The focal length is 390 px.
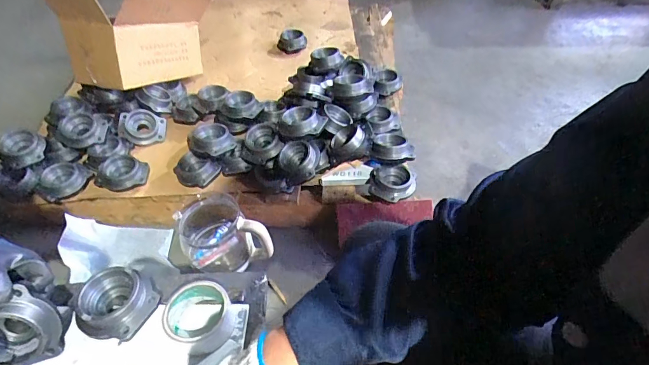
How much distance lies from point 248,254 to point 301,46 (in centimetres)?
88.7

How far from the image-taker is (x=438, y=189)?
45.82 inches

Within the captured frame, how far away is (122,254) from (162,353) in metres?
0.518

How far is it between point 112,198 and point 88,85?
420 millimetres

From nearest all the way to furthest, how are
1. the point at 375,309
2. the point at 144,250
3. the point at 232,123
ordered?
the point at 375,309 → the point at 144,250 → the point at 232,123

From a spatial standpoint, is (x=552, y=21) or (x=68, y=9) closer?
(x=68, y=9)

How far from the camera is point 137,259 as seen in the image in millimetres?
977

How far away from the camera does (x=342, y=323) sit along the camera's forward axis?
1.016 ft

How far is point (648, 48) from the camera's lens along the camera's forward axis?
1.756 m

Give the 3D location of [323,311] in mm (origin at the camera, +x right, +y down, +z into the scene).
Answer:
(-1, 104, 317)

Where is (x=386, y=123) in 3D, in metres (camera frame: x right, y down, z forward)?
(0.167, -0.161, 1.063)

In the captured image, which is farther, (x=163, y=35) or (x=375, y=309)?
(x=163, y=35)

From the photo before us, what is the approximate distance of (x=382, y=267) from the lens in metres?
0.342

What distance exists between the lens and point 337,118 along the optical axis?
986mm

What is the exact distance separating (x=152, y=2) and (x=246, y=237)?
701 mm

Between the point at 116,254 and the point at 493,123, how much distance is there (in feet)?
4.145

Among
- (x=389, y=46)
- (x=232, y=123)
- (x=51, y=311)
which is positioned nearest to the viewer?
(x=51, y=311)

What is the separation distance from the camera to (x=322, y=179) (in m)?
0.965

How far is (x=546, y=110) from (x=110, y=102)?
1.516 m

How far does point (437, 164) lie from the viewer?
1.236 metres

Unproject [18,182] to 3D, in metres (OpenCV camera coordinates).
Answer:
(-0.755, -0.001, 0.960)

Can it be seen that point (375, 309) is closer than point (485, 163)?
Yes

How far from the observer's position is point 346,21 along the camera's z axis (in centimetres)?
156.4
